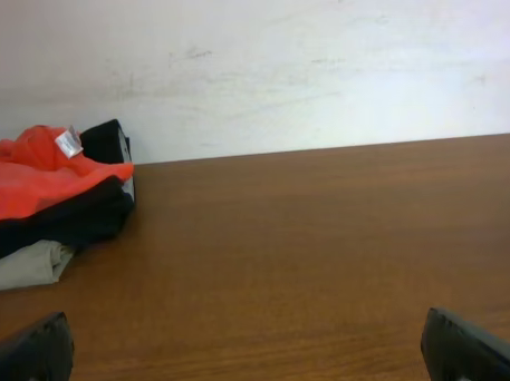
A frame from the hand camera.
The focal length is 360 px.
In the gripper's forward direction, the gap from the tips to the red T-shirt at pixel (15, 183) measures 30 centimeters.
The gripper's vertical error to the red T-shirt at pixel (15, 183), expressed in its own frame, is 9 centimeters down.
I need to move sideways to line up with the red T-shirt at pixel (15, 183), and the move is 27 centimeters to the left.
